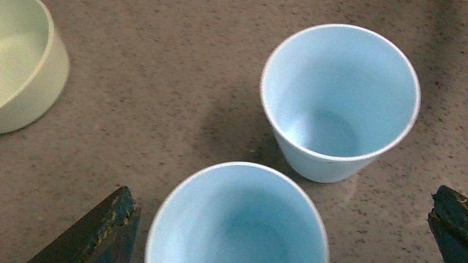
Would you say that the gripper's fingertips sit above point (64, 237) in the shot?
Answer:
Yes.
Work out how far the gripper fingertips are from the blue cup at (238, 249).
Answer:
Roughly 0.141 meters.
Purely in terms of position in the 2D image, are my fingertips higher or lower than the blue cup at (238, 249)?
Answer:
Higher.
